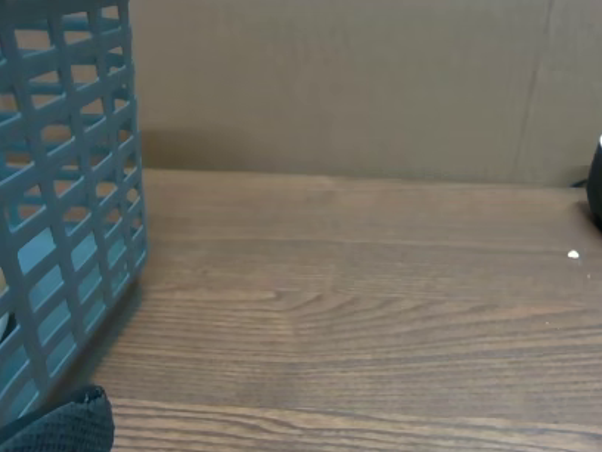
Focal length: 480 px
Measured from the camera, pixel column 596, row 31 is 19.8 inches away.
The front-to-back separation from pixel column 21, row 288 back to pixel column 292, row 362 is 3.4 inches.
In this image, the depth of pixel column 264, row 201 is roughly 22.4 inches.
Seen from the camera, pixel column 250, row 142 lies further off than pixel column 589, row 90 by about 4.6 inches.
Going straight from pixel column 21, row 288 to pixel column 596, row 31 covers 23.0 inches.
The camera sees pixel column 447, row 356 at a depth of 13.2 inches.
